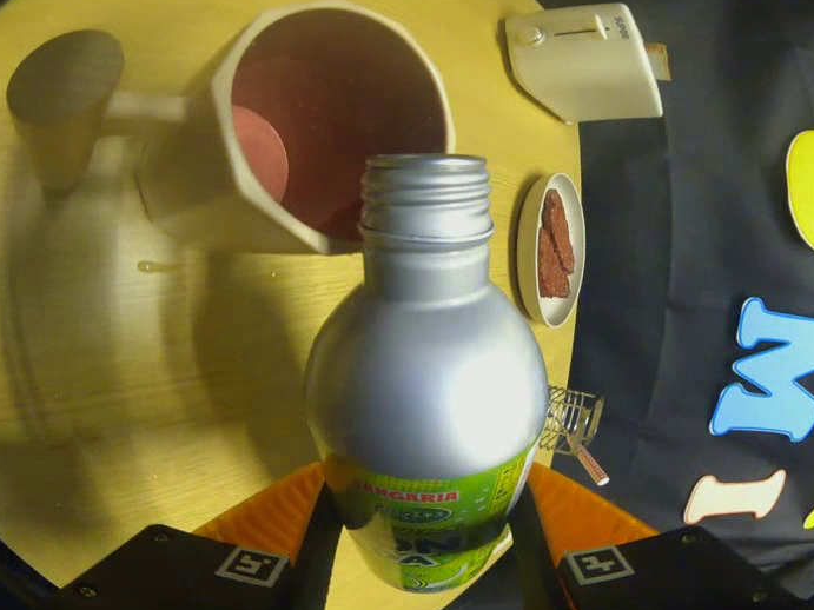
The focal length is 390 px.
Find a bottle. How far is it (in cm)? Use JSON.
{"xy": [424, 364], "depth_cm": 7.6}
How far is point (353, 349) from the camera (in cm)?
8.0
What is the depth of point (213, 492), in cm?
17.3
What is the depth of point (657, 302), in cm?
64.4
